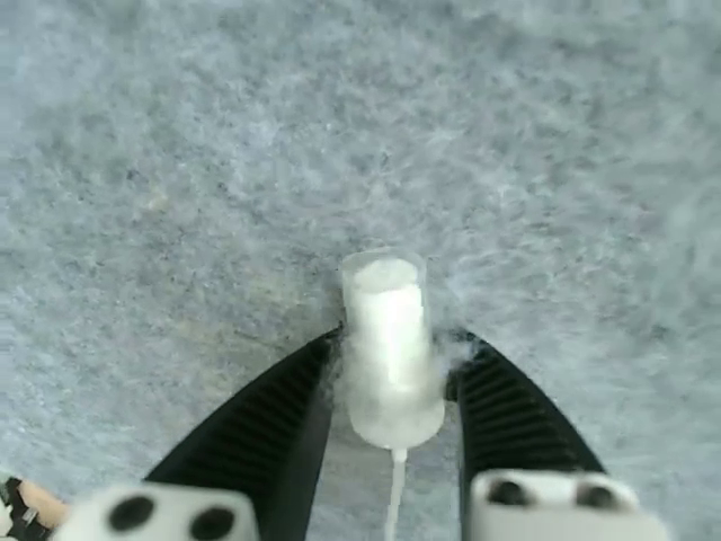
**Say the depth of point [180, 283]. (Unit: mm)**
129 millimetres

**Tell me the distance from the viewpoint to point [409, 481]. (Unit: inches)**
6.3 inches

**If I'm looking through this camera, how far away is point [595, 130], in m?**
0.099 metres

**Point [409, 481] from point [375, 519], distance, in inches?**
0.9 inches

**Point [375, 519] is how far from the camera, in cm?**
17.1 centimetres

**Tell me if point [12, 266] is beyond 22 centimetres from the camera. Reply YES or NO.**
NO

